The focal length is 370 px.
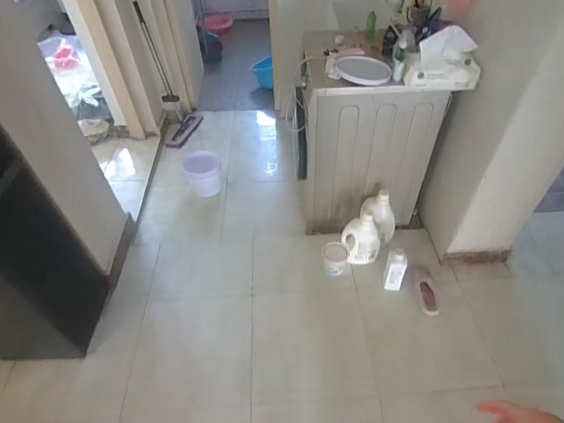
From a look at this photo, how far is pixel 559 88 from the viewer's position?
1.113m

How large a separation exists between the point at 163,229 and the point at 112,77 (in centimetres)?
98.7

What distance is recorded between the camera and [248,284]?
1.777 m

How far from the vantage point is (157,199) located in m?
2.214

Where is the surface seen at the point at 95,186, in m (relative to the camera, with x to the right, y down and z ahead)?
(-0.850, -0.111, 1.714)

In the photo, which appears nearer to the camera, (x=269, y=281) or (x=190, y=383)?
(x=190, y=383)

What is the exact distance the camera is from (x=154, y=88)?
2455 millimetres

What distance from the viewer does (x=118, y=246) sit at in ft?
6.190

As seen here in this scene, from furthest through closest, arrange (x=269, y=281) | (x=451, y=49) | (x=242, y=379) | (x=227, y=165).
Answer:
(x=227, y=165) > (x=269, y=281) > (x=242, y=379) > (x=451, y=49)

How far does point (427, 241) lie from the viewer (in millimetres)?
1823

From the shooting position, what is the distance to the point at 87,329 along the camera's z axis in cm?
158.5

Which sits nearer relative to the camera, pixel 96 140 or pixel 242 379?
pixel 242 379

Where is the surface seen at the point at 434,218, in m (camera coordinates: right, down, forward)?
(0.759, 0.036, 1.794)

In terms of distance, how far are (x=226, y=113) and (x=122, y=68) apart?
808mm

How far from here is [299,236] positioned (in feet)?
6.574

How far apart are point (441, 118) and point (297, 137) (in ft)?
2.066

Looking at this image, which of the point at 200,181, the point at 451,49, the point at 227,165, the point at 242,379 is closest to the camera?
the point at 451,49

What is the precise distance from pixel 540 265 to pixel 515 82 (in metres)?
1.025

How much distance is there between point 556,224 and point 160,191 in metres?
2.165

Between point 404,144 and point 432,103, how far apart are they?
21.1 centimetres

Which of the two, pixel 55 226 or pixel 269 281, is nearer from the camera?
pixel 55 226

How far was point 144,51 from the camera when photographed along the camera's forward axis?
7.534 feet

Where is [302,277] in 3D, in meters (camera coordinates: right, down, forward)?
(0.102, 0.327, 1.781)
